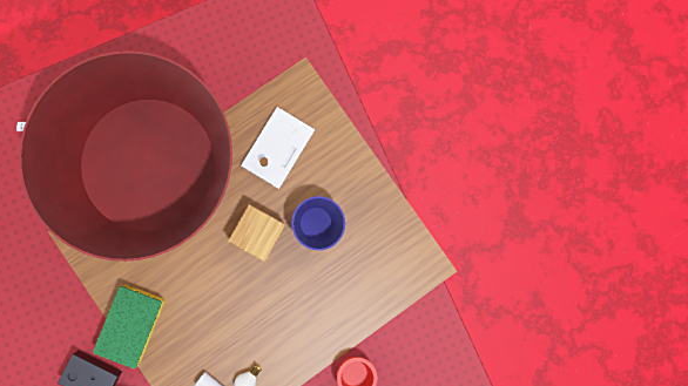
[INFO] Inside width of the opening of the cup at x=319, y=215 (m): 0.063 m
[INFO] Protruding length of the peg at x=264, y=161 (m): 0.020 m
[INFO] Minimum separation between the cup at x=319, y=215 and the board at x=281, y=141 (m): 0.042 m
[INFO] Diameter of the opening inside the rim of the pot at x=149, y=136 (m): 0.234 m
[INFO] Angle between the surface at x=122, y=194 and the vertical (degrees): 90°
